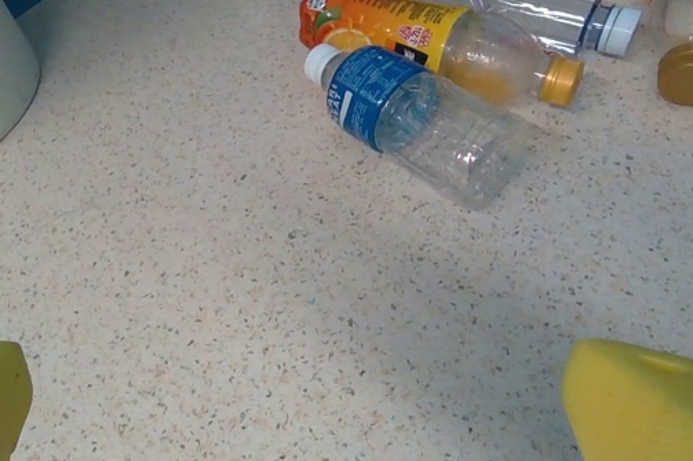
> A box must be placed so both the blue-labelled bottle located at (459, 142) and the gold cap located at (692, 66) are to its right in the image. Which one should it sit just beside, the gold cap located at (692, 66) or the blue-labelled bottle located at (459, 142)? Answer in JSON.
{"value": "the blue-labelled bottle"}
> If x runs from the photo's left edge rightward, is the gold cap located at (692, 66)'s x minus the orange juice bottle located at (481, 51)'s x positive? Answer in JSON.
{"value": "yes"}
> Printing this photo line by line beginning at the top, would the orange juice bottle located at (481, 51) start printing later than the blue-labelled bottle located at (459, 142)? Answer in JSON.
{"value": "no"}
